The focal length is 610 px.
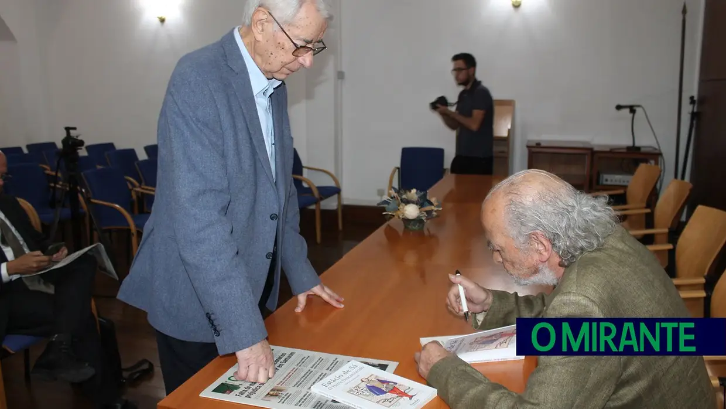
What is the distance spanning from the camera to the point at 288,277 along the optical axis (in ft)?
6.03

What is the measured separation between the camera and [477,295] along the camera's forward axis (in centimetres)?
170

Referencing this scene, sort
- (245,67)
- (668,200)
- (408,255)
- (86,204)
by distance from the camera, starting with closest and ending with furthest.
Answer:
(245,67) → (408,255) → (668,200) → (86,204)

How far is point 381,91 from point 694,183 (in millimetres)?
3370

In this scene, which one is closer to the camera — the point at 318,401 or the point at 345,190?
the point at 318,401

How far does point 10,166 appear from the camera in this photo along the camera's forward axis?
5164 mm

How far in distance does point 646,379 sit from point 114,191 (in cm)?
466

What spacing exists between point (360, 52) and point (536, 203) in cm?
596

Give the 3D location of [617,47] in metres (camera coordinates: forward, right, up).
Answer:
(6.18, 2.59, 1.60)

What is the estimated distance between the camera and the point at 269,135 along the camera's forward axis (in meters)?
1.59

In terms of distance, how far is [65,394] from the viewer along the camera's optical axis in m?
3.02

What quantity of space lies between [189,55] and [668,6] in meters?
5.93

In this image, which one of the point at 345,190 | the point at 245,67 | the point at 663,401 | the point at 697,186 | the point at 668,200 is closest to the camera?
the point at 663,401

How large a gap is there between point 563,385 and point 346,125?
6239 mm

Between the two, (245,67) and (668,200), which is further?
(668,200)

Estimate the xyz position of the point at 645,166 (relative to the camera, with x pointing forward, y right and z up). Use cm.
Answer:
(455, 212, 29)

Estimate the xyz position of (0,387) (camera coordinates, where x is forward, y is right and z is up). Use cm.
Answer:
(225, -135, -68)

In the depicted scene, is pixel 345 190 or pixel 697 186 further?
pixel 345 190

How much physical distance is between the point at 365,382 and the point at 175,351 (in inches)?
21.1

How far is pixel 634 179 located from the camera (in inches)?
183

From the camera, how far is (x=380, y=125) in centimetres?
703

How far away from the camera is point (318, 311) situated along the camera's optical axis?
6.15ft

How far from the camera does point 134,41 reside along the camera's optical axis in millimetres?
7922
